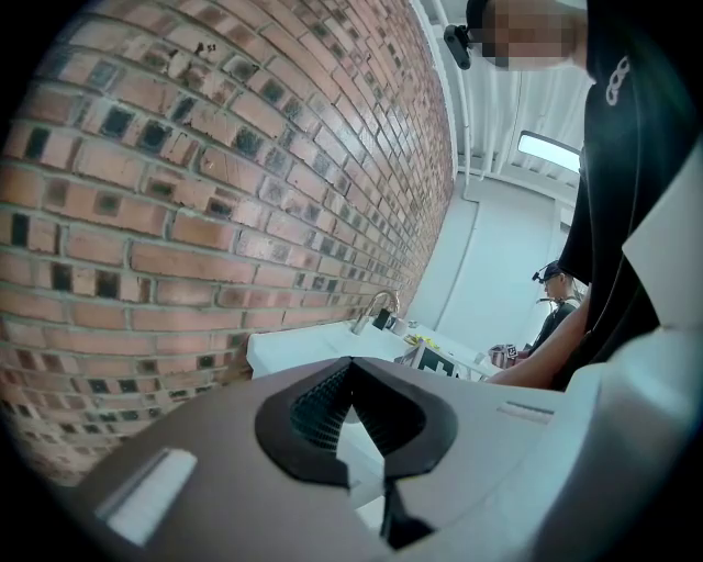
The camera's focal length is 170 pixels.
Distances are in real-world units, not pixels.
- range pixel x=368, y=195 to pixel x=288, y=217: 0.329 metres
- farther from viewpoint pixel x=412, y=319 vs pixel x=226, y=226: pixel x=412, y=319
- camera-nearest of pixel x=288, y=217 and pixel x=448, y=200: pixel x=288, y=217
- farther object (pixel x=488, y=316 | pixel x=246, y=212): pixel x=488, y=316
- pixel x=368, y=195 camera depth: 0.564 metres
